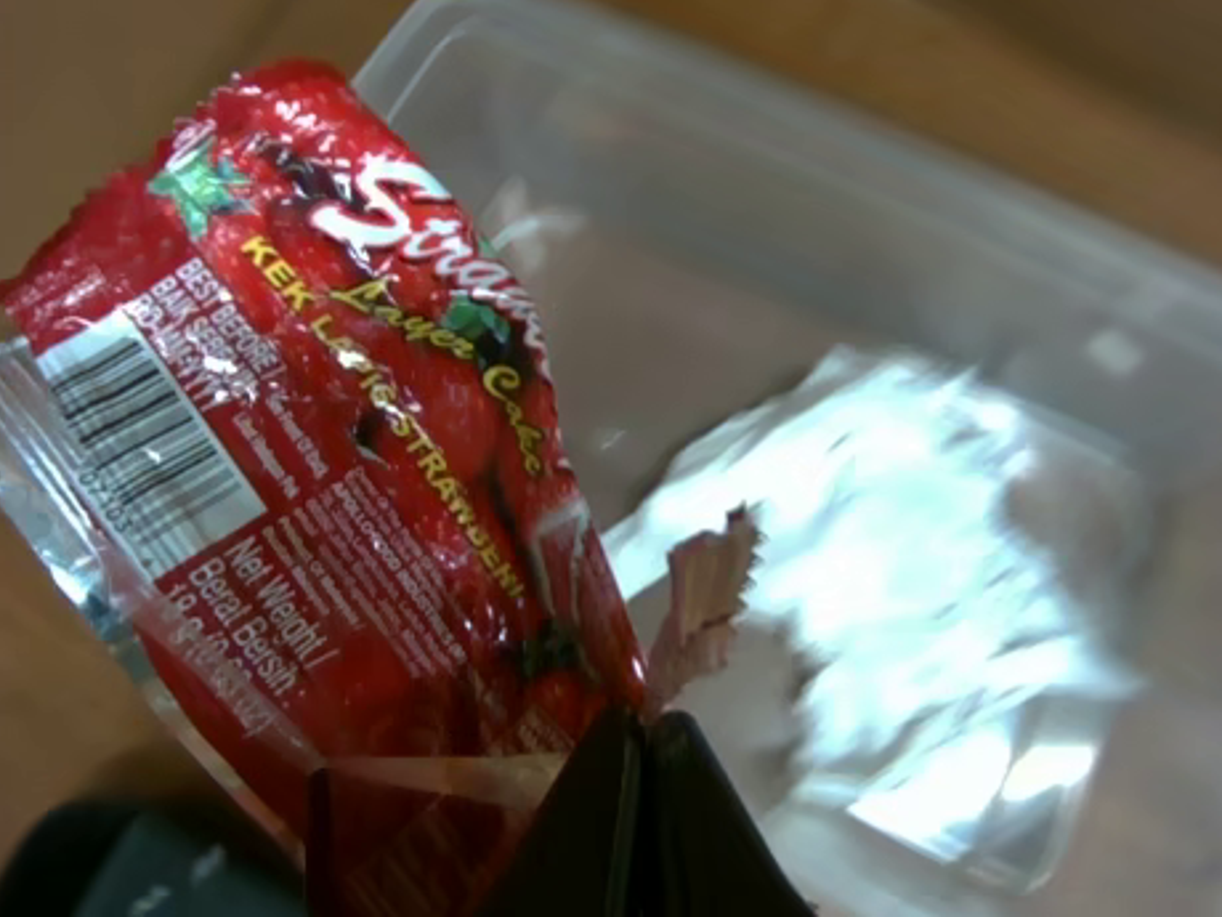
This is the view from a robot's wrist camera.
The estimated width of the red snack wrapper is 6.5 cm.
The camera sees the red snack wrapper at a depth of 11.8 cm.
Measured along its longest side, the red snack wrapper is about 9.7 cm.
